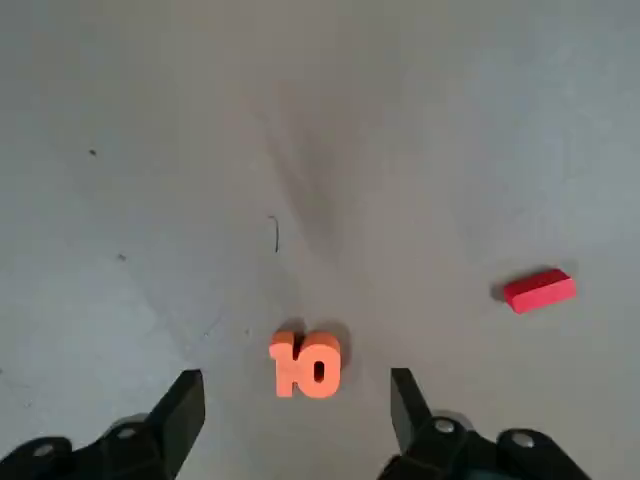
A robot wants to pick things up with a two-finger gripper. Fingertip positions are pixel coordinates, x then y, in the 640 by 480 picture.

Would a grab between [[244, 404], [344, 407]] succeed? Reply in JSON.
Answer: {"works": false, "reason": "misses"}

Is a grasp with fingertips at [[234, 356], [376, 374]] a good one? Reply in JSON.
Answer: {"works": true}

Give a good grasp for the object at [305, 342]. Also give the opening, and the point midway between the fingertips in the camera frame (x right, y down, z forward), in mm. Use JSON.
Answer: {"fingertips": [[254, 360], [359, 360]], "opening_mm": 61, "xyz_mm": [-8, 69, 224]}

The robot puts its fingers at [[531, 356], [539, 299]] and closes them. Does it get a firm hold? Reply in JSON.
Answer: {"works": false, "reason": "finger_hits_object"}

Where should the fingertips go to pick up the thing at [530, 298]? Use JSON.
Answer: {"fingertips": [[530, 261], [541, 315]]}

